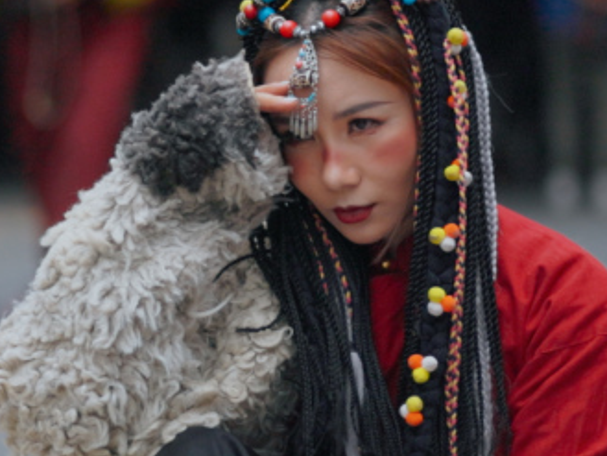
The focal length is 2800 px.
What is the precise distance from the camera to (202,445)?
3.34 meters

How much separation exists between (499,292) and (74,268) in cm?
55

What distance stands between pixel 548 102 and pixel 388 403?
1317 centimetres

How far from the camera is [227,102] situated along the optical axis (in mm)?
3508

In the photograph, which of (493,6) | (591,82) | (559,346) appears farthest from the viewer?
(493,6)

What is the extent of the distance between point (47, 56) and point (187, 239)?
6.07 metres

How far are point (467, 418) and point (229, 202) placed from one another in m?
0.42

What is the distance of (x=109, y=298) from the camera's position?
3.46 meters

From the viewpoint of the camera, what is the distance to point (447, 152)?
140 inches

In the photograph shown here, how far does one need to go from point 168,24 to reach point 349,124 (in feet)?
59.8

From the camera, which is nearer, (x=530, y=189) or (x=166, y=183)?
(x=166, y=183)

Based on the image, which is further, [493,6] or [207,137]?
[493,6]

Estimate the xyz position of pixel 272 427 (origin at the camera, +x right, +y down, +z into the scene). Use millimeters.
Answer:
(-43, 270, 3803)

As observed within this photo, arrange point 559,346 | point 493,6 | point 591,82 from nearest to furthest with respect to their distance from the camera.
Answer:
1. point 559,346
2. point 591,82
3. point 493,6

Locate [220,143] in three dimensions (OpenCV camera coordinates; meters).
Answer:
(-0.10, -0.11, 3.49)

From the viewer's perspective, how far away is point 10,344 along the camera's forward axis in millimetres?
3487

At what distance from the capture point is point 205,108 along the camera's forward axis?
11.5 feet

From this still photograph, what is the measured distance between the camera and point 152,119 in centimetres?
356

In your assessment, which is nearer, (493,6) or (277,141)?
(277,141)

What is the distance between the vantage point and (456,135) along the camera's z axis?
3547 mm

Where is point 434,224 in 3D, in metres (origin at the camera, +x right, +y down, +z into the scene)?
(0.17, 0.00, 3.55)

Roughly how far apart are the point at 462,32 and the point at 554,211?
12259 mm

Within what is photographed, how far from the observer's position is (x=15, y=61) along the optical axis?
9.86 meters
